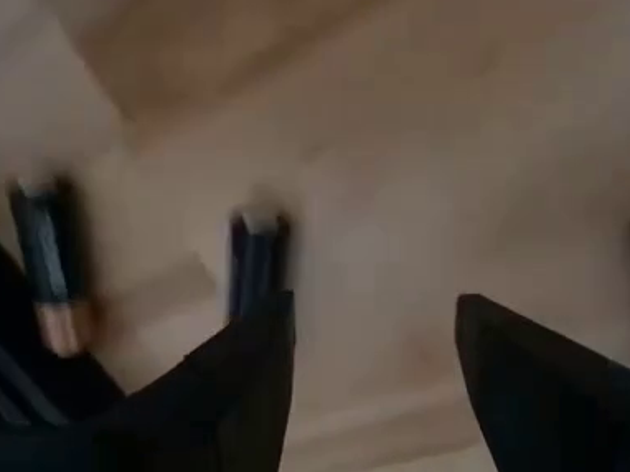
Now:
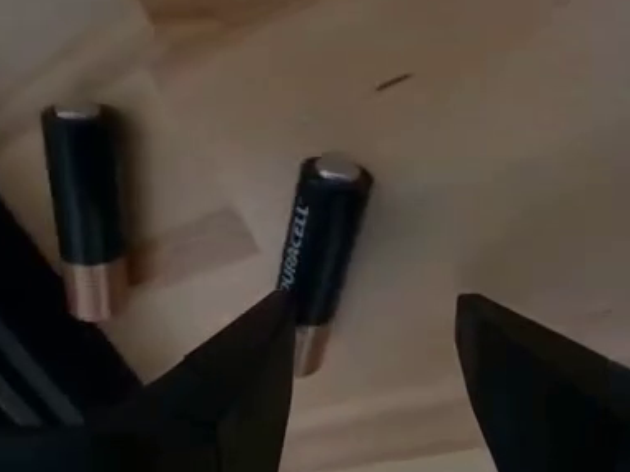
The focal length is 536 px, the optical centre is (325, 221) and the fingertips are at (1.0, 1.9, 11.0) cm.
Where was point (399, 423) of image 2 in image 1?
[383, 430]
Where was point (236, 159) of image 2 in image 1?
[192, 214]
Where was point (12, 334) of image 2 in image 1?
[14, 362]
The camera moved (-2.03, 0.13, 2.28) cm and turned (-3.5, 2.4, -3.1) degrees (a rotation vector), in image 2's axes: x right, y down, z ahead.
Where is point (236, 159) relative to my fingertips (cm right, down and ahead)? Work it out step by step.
In image 1: (192, 214)
Lens distortion: small
Corrected for the turn = (192, 214) rotated by (3.5, -2.4, 3.1) degrees = (169, 173)
Parallax in x = 169 - 236 = -67 px
Pixels from centre = 169 - 325 = -156 px
Depth = (focal length · move right - pixels from centre · move ahead) / parallax = (536 · (-2.03) - (-156) · 2.28) / (-67) = (-1088.08 - (-355.68)) / (-67) = -732.4 / (-67) = 10.9 cm
Right of the camera = (x - centre x) · depth / focal length = (236 - 325) · 10.9 / 536 = -1.8 cm
Down from the camera = (y - centre y) · depth / focal length = (159 - 221) · 10.9 / 536 = -1.3 cm
From the fingertips = (right, down, depth) - fingertips = (-1.8, -1.3, 10.9) - (1.0, 1.9, 11.0) = (-2.8, -3.2, -0.1) cm
Between the fingers? no
